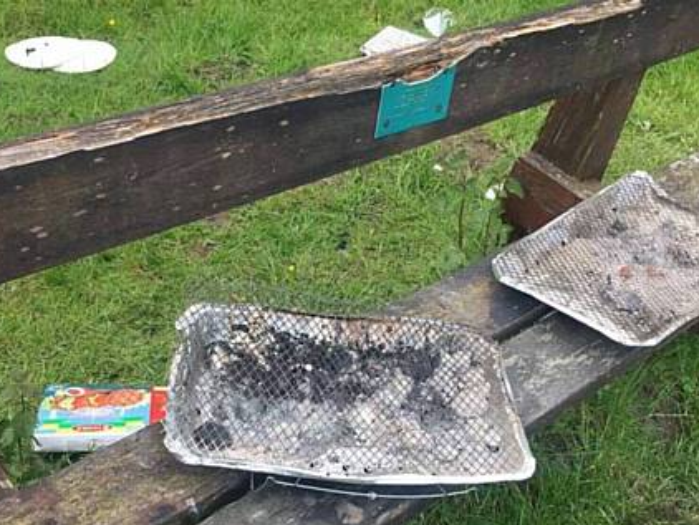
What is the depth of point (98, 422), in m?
2.320
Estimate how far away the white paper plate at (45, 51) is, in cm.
382.4
